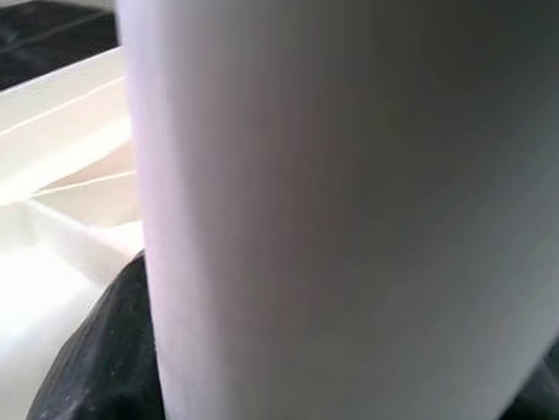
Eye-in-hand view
I want to know how far the point at (333, 129) is from the camera. Measure in centimetres. 4.5 centimeters
How far into the scene is the point at (531, 88), counting from the camera in centimetres? 4.4 centimeters
Find the real distance, not the image one, between the point at (241, 51) and the point at (447, 340). Measure in centimetres. 4.0 centimeters
Between the point at (531, 88) and the point at (95, 348), how far is it in centimetres? 5.6 centimeters
Any idea how far the point at (451, 134) is from the point at (333, 129) in centimetres? 1.1 centimeters
Has the point at (95, 348) got more than 3 centimeters of space between it and the camera? yes
is the point at (447, 340) closer than 9 centimeters to the camera yes
